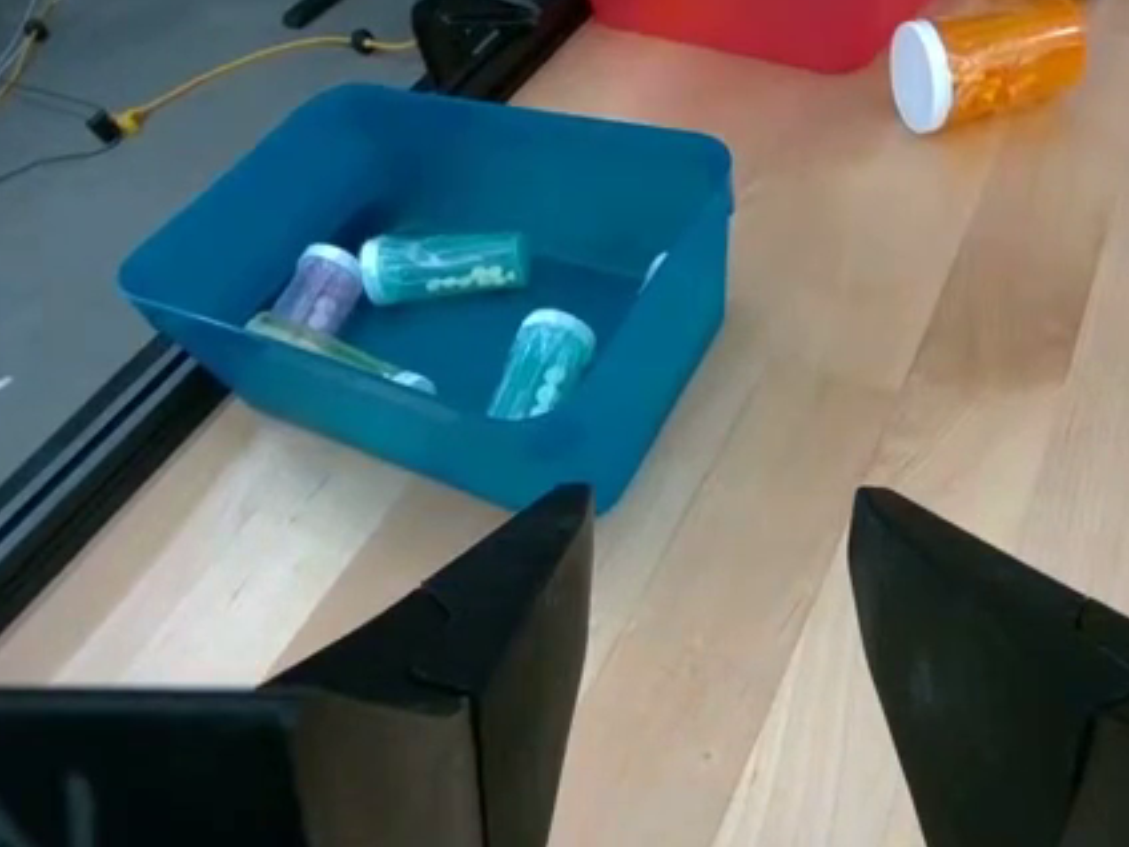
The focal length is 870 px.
Looking at this picture, how long is the orange bottle at (x=978, y=65)? [centimetres] Return JSON. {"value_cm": 7.8}
The orange bottle at (x=978, y=65) — how wide is it in reality? [centimetres] Return JSON. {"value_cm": 4.0}
From where this photo was taken, how far away is the blue bin at (x=382, y=161)? [centimetres] Return JSON. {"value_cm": 36.6}
The red bin at (x=794, y=1) and the blue bin at (x=382, y=161): distance? [centimetres] Return JSON. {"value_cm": 20.3}
Farther one, the red bin at (x=794, y=1) or the orange bottle at (x=978, y=65)? Return JSON. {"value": "red bin"}
